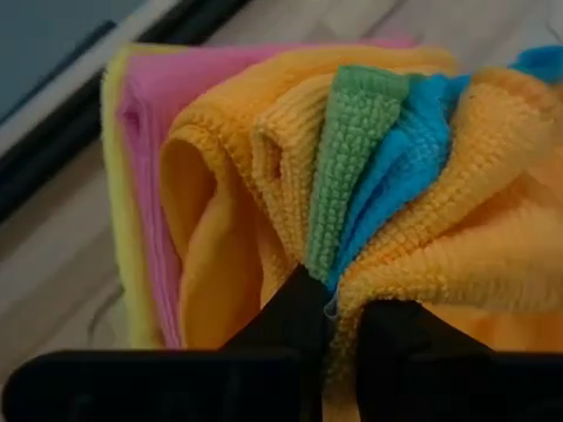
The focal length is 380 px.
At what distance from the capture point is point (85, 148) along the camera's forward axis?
0.746ft

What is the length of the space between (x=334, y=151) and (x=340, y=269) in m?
0.026

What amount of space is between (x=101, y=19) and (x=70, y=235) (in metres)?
0.125

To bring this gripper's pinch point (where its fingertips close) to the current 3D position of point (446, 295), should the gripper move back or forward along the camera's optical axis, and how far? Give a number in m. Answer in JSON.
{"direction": "back", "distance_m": 0.031}

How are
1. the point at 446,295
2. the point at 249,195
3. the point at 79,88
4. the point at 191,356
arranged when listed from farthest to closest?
the point at 79,88 > the point at 249,195 > the point at 446,295 > the point at 191,356

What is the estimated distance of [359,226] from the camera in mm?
85

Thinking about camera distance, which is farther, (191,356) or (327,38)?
(327,38)

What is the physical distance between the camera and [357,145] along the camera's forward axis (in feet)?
0.273

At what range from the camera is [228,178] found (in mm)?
101

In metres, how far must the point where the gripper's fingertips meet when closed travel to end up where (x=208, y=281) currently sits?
0.037

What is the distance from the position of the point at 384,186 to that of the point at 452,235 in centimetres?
2.0

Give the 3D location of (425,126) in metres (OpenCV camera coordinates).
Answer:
(0.033, -0.020, 0.087)

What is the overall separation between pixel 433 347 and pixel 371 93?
0.056m

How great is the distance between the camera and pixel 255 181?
0.094m

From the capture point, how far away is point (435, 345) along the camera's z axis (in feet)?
0.193

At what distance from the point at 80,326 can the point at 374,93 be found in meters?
0.218

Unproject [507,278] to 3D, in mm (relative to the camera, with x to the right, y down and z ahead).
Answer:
(51, 15, 83)

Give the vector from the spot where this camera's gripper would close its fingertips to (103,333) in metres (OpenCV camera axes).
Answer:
(-0.120, 0.051, 0.118)

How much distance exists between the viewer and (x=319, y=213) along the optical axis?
86 mm

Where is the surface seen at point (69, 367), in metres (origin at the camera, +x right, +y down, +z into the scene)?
(-0.019, 0.014, 0.035)

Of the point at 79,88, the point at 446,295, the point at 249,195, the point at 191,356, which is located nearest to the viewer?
the point at 191,356

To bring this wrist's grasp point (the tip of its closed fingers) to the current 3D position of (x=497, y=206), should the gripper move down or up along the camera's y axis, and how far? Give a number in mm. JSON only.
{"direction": "up", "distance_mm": 21}

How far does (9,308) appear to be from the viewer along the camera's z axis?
22.4 cm

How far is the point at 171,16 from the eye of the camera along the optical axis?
22.3 centimetres

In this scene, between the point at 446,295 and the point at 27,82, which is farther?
the point at 27,82

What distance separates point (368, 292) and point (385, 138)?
0.113ft

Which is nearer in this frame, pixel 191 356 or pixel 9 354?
pixel 191 356
